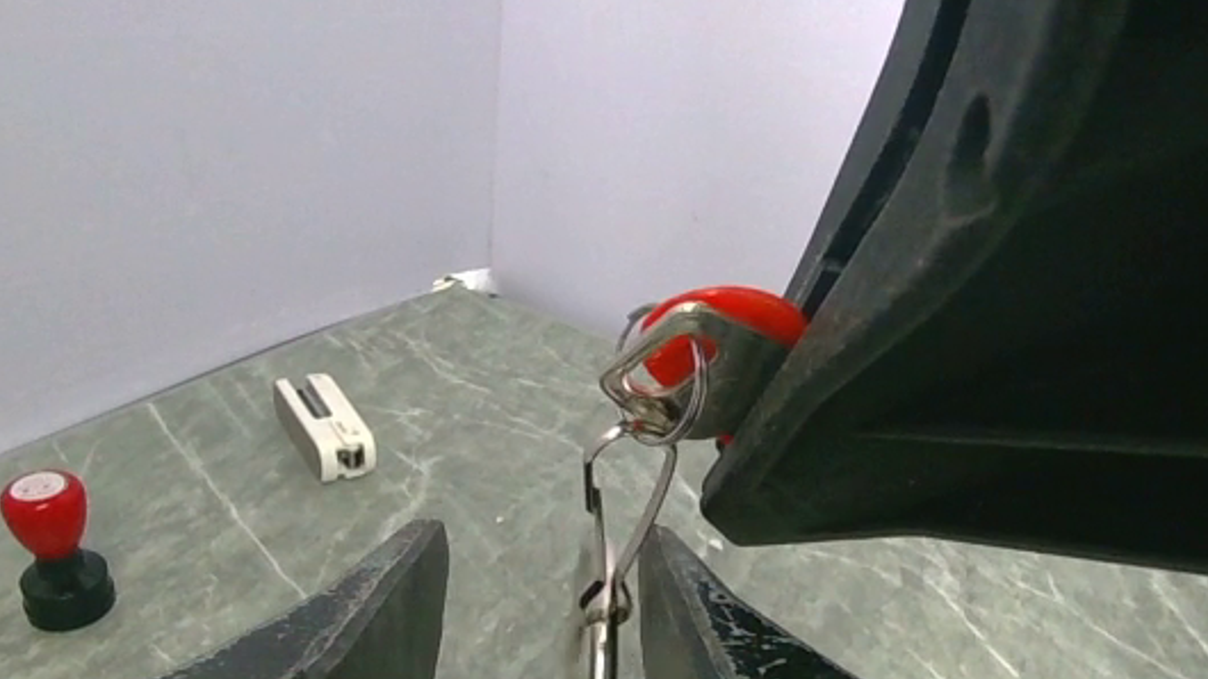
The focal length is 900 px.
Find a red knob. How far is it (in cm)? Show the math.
Location: (44, 504)
Edge pixels: (43, 470), (43, 559)
Apparent span = 559 − 470 = 89 px
Physical span ≈ 4.2 cm
Depth = focal length × physical span / apparent span = 900 × 4.2 / 89 = 42.5 cm
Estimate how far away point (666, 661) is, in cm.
10.3
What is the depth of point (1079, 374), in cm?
8.8
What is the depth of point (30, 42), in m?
0.51
